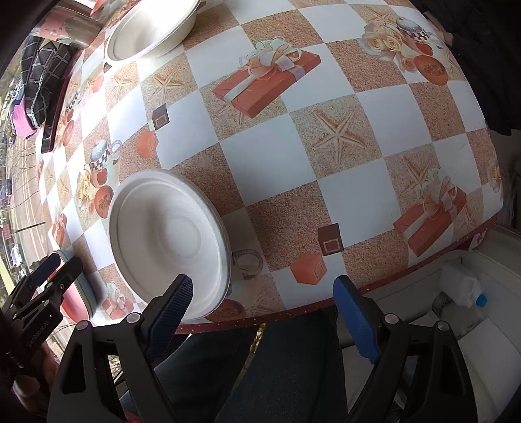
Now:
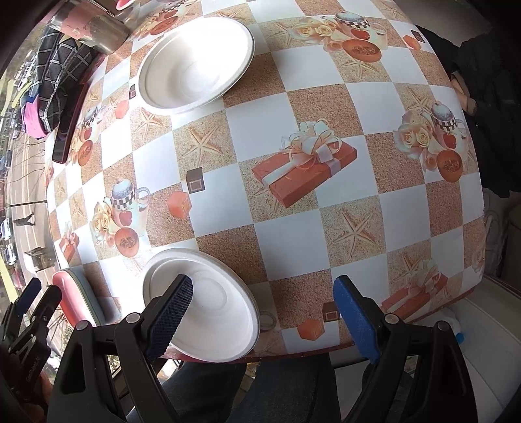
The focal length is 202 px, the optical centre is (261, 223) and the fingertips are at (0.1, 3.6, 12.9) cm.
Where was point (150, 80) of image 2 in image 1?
[118, 47]
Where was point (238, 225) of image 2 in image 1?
[204, 148]
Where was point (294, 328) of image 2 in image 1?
[287, 268]
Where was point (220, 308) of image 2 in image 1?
[195, 254]
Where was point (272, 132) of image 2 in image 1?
[229, 56]
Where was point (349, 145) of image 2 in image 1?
[310, 53]
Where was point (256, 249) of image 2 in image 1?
[226, 169]
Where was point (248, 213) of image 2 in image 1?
[212, 133]
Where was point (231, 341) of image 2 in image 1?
[203, 294]
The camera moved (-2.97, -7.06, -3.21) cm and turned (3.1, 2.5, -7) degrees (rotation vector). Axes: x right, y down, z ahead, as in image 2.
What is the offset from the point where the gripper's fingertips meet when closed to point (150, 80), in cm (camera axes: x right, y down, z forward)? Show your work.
Same point in image 1: (118, 47)
Lens distortion: too large to triangulate
Depth ~ 16.4 cm
Right of the camera ~ -12.8 cm
Down from the camera ~ -16.7 cm
Offset = (right, down, depth) - fingertips = (-12.8, -16.7, 16.4) - (0.1, 3.6, 12.9) = (-12.9, -20.3, 3.5) cm
Would closing now pinch that exact spot? no
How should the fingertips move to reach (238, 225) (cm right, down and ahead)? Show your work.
Same point in image 1: (204, 148)
Lens distortion: too large to triangulate
Depth ~ 21.1 cm
Right of the camera = (x - centre x) * depth / focal length = (238 - 261) * 21.1 / 202 = -2.4 cm
Down from the camera = (y - centre y) * depth / focal length = (225 - 223) * 21.1 / 202 = 0.2 cm
Offset = (right, down, depth) - fingertips = (-2.4, 0.2, 21.1) - (0.1, 3.6, 12.9) = (-2.5, -3.4, 8.2) cm
Would closing now pinch that exact spot? no
